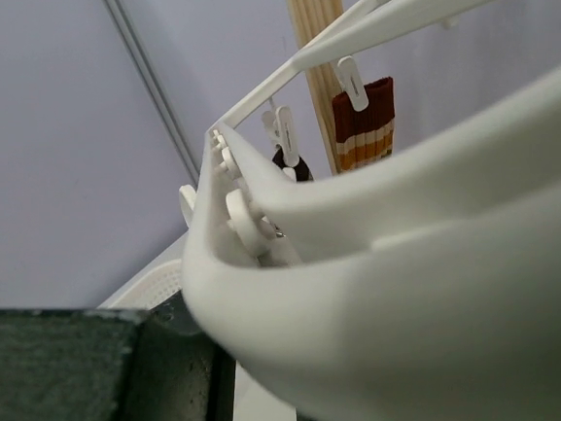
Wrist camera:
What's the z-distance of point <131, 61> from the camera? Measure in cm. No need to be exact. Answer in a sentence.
Point <131, 61> appears at a camera distance of 80 cm.

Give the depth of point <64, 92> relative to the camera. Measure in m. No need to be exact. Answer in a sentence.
From where the picture was taken, point <64, 92> is about 0.72 m away.

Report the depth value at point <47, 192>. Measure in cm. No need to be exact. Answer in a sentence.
The depth of point <47, 192> is 73 cm.

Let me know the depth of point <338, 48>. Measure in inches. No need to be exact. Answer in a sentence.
The camera sees point <338, 48> at a depth of 8 in.

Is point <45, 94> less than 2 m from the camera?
Yes

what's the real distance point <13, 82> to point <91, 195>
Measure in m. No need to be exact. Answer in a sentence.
The distance separating point <13, 82> and point <91, 195> is roughly 0.25 m.

